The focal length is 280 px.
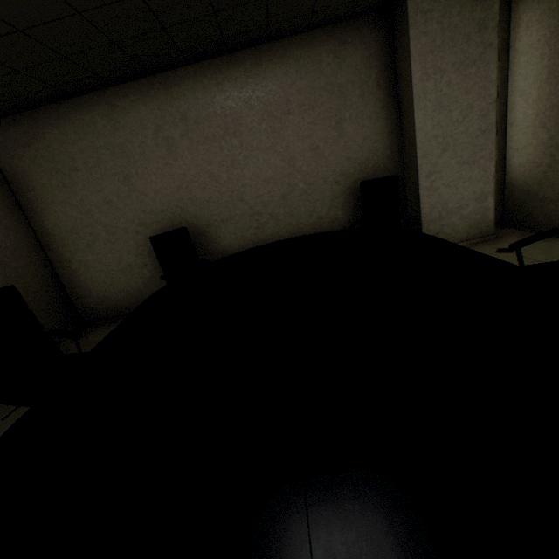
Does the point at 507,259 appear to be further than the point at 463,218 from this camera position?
No

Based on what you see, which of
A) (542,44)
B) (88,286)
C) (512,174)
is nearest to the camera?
(542,44)

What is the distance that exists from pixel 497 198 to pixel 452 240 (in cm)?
104

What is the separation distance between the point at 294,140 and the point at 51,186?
3446 mm

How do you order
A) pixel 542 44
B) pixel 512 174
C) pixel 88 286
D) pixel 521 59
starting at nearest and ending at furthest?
1. pixel 542 44
2. pixel 521 59
3. pixel 512 174
4. pixel 88 286

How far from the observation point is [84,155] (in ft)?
12.4

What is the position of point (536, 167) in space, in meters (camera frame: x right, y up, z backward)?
(3.20, 1.40, -3.48)

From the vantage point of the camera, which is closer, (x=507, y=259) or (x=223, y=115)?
(x=507, y=259)

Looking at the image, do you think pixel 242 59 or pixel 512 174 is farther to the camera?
pixel 512 174

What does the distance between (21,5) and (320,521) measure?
3.41 metres

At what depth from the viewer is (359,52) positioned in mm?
3477

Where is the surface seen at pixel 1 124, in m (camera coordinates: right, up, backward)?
(-3.63, 2.02, -3.64)

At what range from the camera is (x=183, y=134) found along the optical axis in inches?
147

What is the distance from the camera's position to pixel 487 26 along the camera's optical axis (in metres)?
3.09

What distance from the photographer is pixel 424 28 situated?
3082 millimetres

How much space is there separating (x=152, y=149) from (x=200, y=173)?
2.25 ft

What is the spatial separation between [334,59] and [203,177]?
2245 millimetres

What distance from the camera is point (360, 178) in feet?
13.0

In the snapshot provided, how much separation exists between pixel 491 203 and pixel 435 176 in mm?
890

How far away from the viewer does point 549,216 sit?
3.46m

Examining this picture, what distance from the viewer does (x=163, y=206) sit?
4039mm

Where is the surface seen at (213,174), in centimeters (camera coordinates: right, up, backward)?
(-92, 147, -391)

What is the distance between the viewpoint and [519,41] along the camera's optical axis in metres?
3.33
